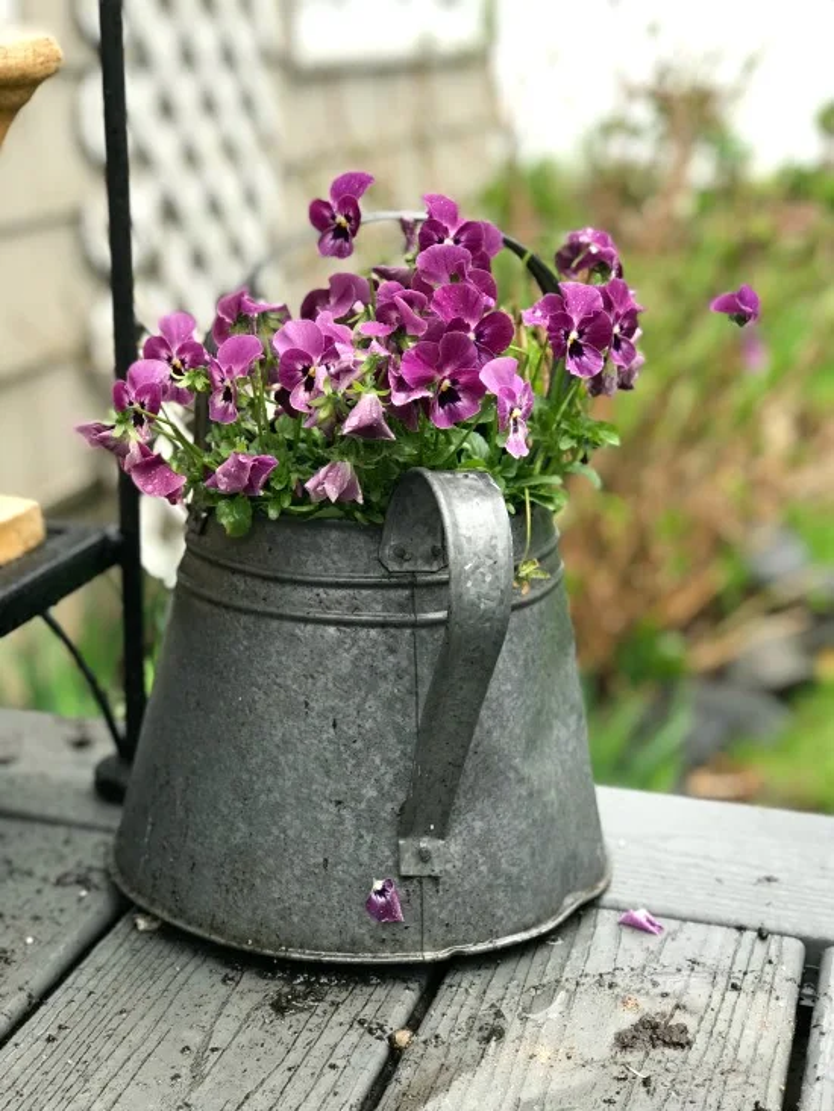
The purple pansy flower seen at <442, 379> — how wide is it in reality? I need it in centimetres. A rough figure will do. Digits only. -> 4
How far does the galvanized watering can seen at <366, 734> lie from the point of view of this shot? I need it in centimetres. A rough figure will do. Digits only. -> 95
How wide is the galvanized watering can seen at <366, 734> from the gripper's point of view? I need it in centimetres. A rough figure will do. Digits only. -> 23
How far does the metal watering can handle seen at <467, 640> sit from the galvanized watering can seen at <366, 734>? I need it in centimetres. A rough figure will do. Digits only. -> 9
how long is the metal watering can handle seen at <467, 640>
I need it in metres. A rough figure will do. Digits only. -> 0.17
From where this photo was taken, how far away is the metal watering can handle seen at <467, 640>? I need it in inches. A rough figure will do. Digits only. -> 35
